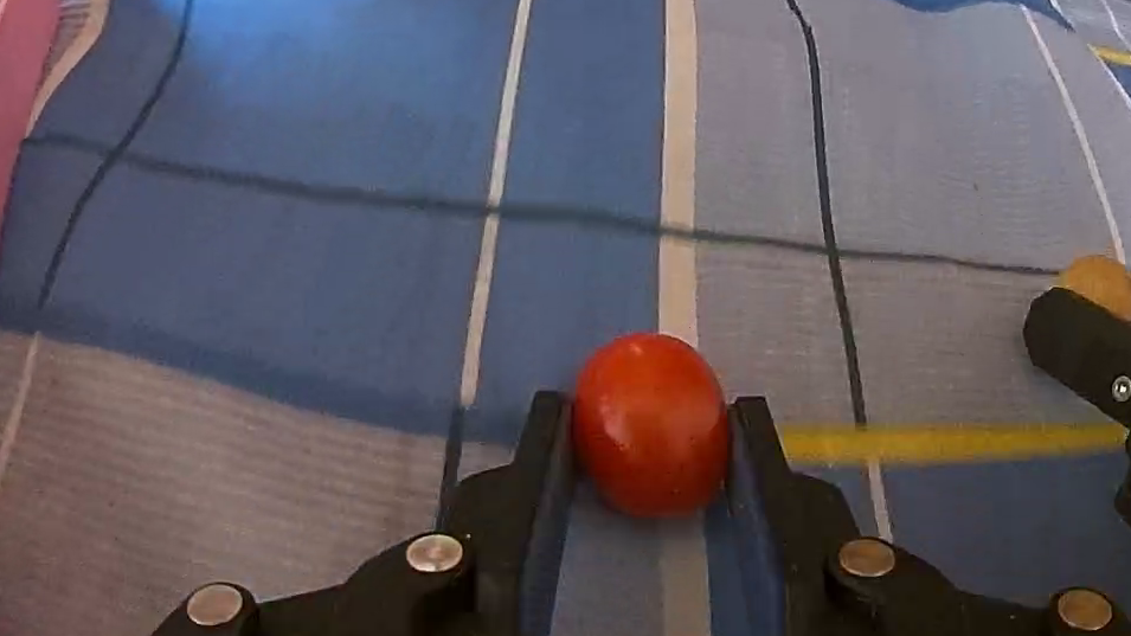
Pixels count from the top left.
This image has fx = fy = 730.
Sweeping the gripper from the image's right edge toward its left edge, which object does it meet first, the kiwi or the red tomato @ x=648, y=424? the kiwi
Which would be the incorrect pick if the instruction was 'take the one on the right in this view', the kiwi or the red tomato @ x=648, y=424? the red tomato
